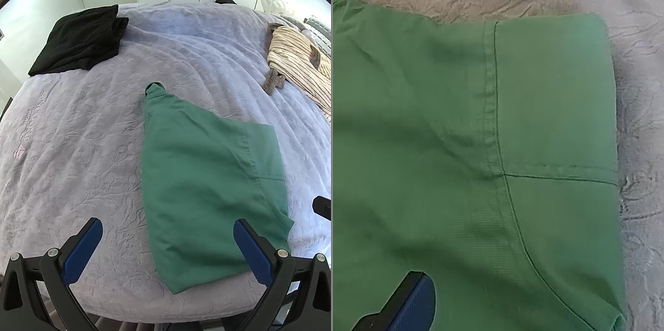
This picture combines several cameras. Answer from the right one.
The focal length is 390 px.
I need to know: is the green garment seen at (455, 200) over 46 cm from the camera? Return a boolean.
false

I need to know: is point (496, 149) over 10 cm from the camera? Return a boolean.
true

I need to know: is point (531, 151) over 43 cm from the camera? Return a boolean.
false

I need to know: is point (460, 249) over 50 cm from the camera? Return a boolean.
false

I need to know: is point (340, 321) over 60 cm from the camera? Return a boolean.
false

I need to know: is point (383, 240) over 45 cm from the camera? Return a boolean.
false

